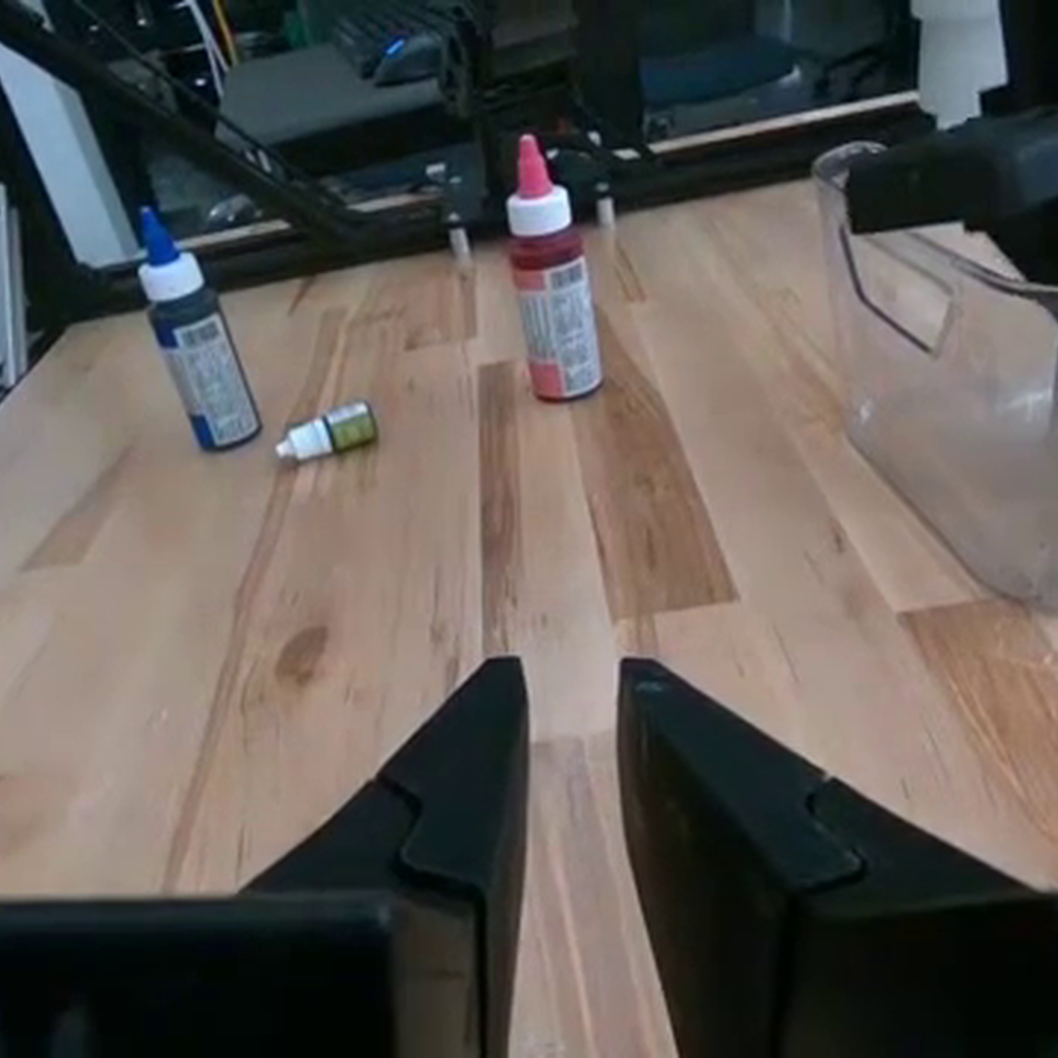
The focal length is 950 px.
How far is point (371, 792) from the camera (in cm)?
7.3
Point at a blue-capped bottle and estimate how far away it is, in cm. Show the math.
Location: (189, 318)
Edge pixels: (146, 208), (234, 445)
Size in pixels = √((234 − 146)² + (445 − 208)²) = 253 px
True size ≈ 12.1 cm
Depth = focal length × true size ÷ size in pixels = 950 × 12.1 ÷ 253 = 45.4 cm
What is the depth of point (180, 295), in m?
0.452
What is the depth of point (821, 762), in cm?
25.8
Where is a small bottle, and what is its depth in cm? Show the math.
Location: (548, 245)
Edge pixels: (527, 136), (571, 397)
Size in pixels = √((571 − 527)² + (397 − 136)²) = 265 px
True size ≈ 11.9 cm
Depth = focal length × true size ÷ size in pixels = 950 × 11.9 ÷ 265 = 42.7 cm
